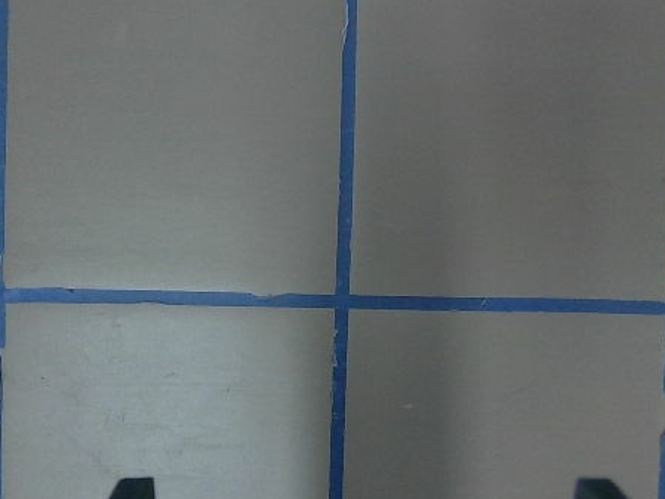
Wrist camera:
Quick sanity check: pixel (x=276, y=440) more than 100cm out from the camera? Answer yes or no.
no
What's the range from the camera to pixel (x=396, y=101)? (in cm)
48.7
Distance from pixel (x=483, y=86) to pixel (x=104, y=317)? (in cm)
31.3
